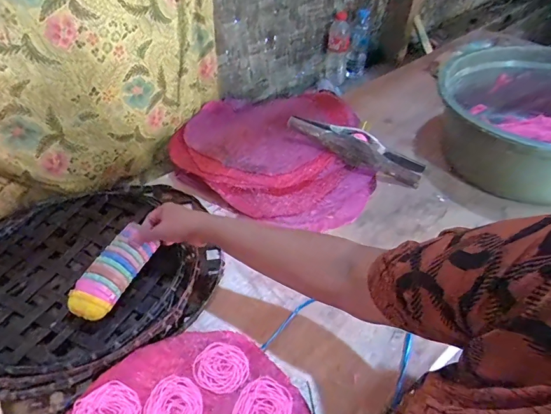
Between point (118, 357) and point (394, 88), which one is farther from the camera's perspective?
point (394, 88)

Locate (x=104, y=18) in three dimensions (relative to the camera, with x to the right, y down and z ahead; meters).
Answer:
(-0.313, -0.346, 0.692)

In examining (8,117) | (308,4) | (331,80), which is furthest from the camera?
(331,80)

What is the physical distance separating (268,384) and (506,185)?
0.64 meters

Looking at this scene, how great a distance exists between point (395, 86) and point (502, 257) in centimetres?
102.3

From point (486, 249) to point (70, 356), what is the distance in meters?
0.54

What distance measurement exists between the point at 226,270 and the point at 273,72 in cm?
75.1

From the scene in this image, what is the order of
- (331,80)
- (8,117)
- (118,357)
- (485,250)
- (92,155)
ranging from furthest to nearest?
(331,80) > (92,155) > (8,117) > (118,357) > (485,250)

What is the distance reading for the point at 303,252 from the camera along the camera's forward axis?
0.50 metres

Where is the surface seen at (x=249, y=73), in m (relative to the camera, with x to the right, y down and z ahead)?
(-0.079, -0.401, 1.136)

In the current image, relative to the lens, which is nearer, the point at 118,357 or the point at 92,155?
the point at 118,357

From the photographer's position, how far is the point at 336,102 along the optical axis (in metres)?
1.01

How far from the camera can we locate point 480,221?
76.8 cm

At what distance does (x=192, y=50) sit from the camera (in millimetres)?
889

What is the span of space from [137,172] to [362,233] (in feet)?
1.82

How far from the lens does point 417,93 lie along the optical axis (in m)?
1.16

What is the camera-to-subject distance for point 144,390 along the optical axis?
0.53m

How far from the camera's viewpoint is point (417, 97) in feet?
3.82

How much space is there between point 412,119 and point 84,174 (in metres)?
0.94

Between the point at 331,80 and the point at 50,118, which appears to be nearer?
the point at 50,118

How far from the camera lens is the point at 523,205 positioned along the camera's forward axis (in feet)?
2.65

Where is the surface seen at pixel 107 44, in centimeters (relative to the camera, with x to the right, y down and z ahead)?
(-31.9, -30.9, 71.9)

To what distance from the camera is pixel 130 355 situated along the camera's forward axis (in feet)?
1.79
